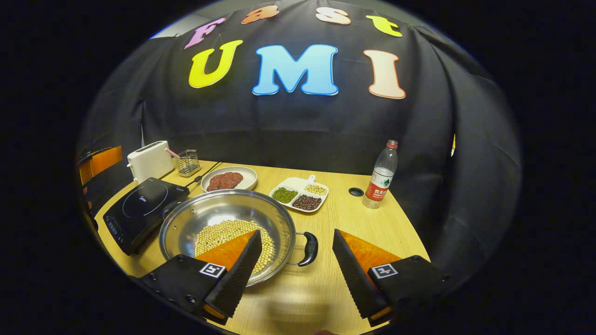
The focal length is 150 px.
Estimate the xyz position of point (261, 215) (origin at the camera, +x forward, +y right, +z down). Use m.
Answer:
(0.326, -0.087, 0.118)

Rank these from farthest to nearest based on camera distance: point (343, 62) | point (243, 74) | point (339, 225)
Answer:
1. point (243, 74)
2. point (343, 62)
3. point (339, 225)

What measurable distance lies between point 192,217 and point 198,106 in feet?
2.186

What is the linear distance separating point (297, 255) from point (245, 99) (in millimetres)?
683

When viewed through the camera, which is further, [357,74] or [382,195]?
[357,74]

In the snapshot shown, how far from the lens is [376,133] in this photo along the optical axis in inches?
22.37

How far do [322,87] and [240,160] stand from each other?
1.784 feet

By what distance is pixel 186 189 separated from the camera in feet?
1.178

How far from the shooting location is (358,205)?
43.9cm

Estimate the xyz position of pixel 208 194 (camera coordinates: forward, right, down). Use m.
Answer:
(0.323, -0.228, 0.068)

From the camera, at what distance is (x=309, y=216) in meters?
0.393

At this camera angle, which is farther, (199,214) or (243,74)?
(243,74)

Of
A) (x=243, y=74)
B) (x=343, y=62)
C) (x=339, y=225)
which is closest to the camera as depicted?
(x=339, y=225)

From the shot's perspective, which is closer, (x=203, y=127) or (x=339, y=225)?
(x=339, y=225)

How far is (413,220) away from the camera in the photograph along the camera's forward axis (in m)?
0.626

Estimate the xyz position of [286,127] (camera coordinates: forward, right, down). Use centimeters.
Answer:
(61.3, -5.7, -21.1)

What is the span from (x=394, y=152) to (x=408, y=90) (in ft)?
1.431

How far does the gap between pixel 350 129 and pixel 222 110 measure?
0.602m

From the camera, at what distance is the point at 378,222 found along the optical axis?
1.179 feet

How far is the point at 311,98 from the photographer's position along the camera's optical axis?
54.6cm

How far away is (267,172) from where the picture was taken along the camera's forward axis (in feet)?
2.075

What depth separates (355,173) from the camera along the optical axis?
2.173 feet

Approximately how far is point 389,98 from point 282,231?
0.681 metres
